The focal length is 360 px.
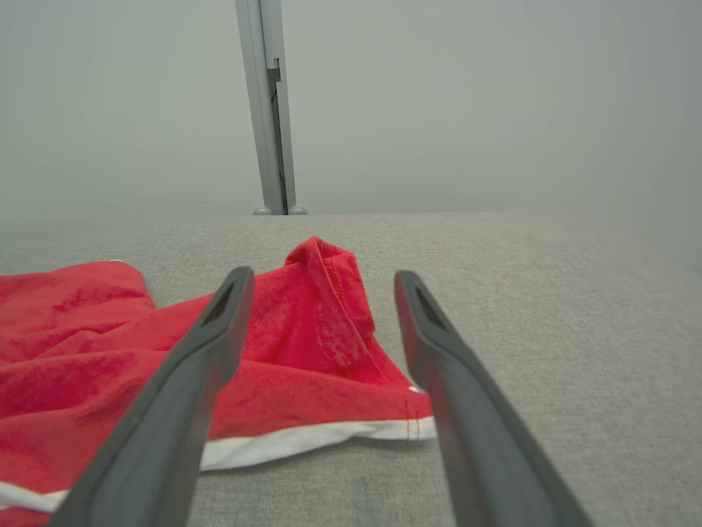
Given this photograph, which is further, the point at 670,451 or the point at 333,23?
the point at 333,23

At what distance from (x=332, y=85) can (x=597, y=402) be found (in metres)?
0.54

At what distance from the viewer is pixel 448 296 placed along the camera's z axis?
26.3cm

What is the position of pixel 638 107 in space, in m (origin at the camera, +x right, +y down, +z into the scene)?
(0.464, -0.252, 0.583)

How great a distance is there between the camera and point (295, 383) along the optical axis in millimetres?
156

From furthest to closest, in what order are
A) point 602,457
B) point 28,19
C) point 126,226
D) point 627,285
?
point 28,19 → point 126,226 → point 627,285 → point 602,457

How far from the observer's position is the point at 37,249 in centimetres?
32.5

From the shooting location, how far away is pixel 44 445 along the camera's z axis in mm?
130

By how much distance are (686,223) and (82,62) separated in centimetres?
111.8

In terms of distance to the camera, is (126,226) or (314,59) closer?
(126,226)

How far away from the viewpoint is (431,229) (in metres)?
0.36

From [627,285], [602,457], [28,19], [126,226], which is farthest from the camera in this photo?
[28,19]

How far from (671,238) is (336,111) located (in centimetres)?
69.1

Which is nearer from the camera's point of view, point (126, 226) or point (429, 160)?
point (126, 226)

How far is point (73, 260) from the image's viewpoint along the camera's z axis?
0.990ft

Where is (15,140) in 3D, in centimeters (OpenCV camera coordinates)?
(-62.2, -22.8, 59.9)

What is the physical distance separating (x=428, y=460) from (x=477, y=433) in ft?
0.39

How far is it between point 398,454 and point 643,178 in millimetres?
732

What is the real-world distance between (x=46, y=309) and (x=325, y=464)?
0.603 feet

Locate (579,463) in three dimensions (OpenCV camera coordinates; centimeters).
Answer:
(10.2, 9.0, 16.3)

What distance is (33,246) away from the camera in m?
0.33

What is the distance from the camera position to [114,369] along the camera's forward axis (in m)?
0.14

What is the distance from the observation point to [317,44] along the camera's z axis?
1.755ft
